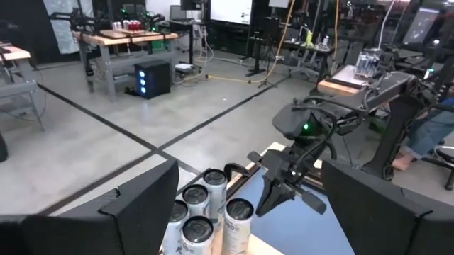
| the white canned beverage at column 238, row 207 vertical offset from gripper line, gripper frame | down by 9.8 inches |
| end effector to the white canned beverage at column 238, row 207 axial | 11.2 inches |
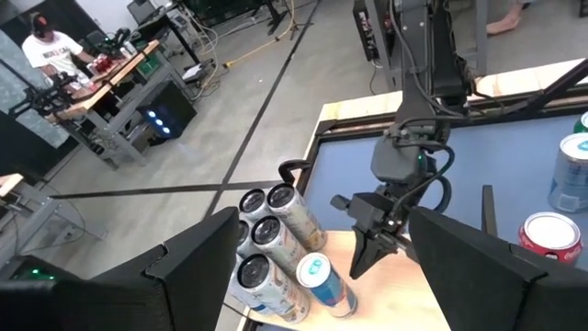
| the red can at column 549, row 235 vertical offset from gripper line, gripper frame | down by 6.0 inches |
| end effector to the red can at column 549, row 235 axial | 8.9 inches |
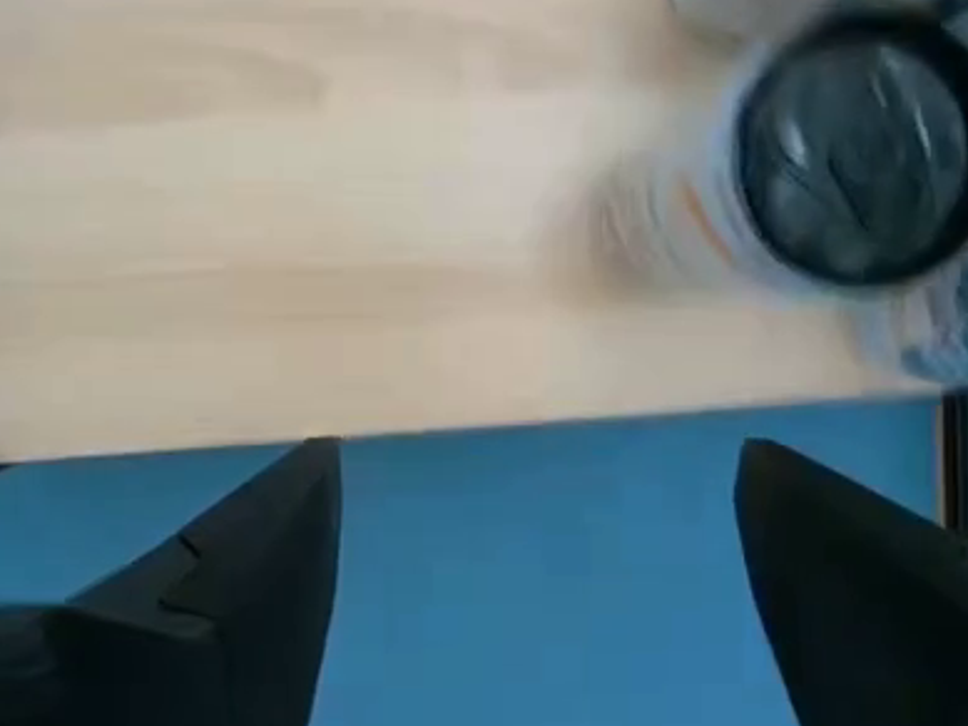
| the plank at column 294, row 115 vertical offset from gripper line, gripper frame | up by 1.2 inches |
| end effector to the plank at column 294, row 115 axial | 8.3 inches |
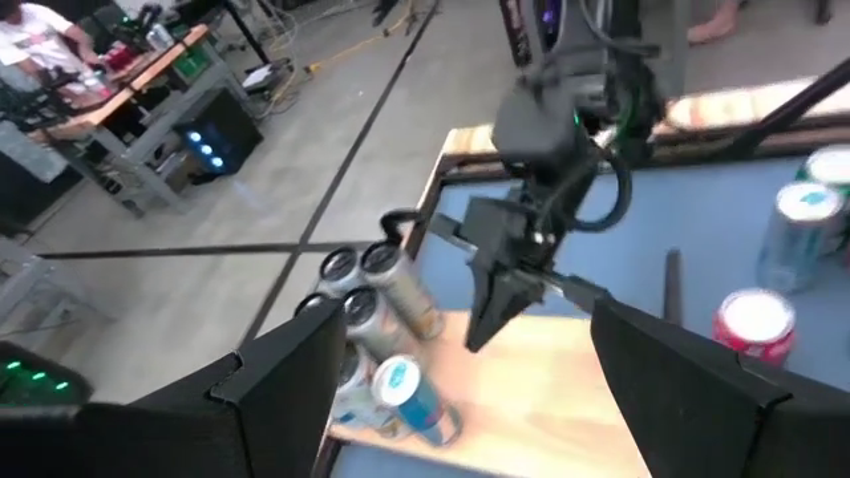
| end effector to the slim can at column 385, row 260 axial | 15.2 inches |
